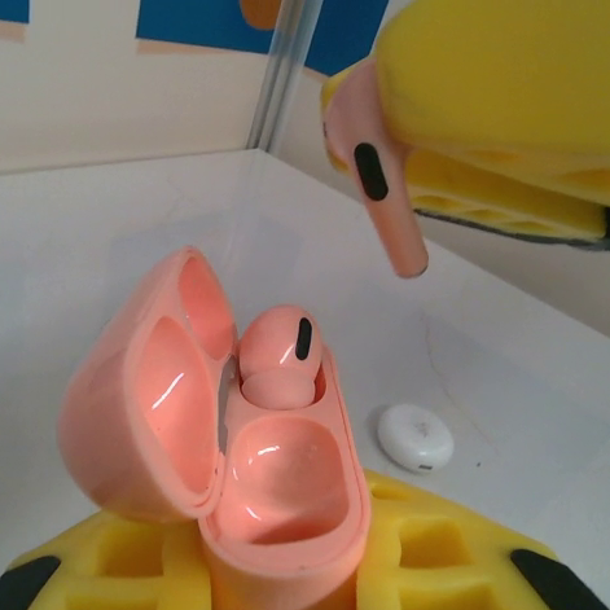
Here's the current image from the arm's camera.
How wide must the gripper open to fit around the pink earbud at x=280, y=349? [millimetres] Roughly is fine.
14 mm
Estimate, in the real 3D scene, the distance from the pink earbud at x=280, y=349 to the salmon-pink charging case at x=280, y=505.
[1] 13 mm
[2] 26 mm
2
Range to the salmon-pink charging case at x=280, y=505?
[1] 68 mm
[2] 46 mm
1
